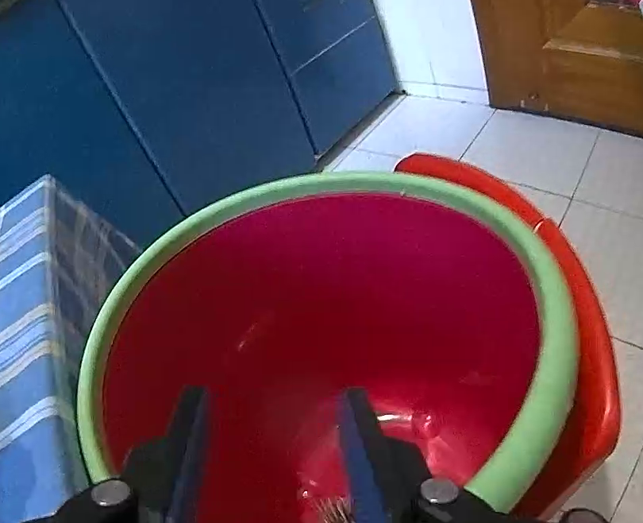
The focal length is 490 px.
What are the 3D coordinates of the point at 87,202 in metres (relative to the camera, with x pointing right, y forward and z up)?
(-0.418, 0.799, 0.109)

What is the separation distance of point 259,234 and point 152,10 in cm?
68.6

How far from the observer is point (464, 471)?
14.64 inches

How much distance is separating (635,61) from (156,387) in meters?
1.114

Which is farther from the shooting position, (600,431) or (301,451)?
(301,451)

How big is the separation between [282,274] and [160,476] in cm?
26.3

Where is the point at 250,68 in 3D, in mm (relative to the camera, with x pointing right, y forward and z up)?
(-146, 981, 415)

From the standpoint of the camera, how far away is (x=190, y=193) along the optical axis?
96.9 centimetres

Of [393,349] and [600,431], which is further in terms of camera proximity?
[393,349]

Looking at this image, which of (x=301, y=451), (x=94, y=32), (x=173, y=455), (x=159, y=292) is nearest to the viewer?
(x=173, y=455)

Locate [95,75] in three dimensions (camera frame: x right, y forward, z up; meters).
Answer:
(-0.384, 0.736, 0.326)

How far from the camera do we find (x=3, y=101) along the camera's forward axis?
2.052 feet

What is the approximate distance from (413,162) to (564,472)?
249mm

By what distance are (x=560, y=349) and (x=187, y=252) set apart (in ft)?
0.738

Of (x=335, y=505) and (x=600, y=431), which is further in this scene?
(x=335, y=505)

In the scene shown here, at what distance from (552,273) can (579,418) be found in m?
0.086

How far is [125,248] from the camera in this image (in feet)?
1.765

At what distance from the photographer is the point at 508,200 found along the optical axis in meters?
0.300

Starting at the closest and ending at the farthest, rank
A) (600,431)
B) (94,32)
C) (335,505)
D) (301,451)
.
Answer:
(600,431) < (335,505) < (301,451) < (94,32)

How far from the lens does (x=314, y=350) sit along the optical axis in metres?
0.390

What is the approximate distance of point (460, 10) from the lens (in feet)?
3.557

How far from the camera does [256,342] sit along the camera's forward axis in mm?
358

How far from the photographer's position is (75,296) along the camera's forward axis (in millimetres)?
319
